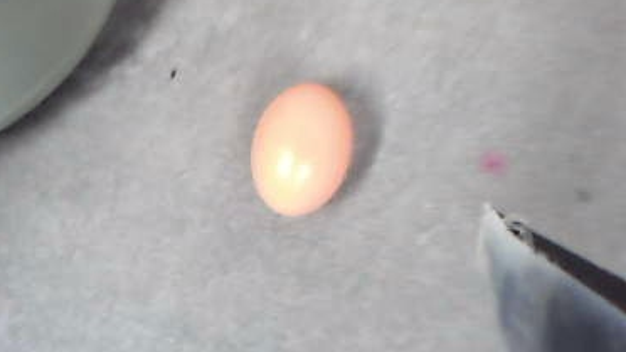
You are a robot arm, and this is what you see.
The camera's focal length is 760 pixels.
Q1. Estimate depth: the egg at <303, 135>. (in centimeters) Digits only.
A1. 31.9

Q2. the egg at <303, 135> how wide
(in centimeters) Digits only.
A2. 4.3

